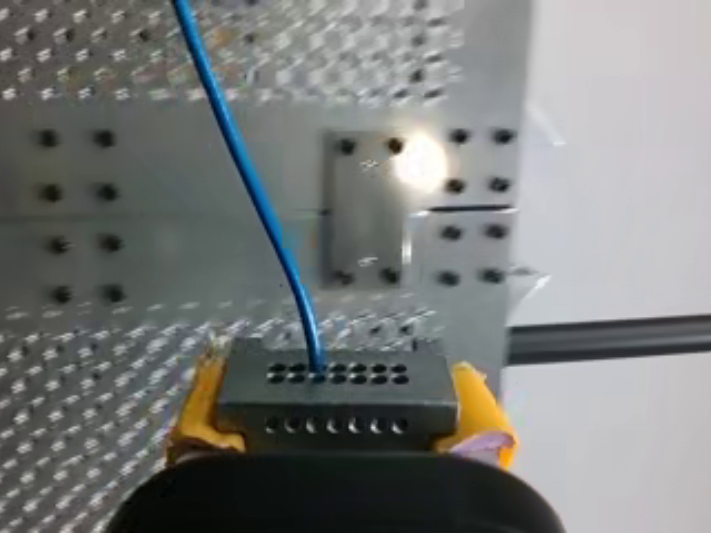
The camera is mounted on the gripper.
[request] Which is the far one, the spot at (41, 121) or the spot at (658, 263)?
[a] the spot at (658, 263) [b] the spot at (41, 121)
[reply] a
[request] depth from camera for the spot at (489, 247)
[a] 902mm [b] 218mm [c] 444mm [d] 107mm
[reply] c
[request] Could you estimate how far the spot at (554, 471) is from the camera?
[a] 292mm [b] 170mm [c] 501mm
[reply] c
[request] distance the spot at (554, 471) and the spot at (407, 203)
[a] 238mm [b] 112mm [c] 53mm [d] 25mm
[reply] a
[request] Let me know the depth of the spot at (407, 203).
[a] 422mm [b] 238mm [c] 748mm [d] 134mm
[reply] a
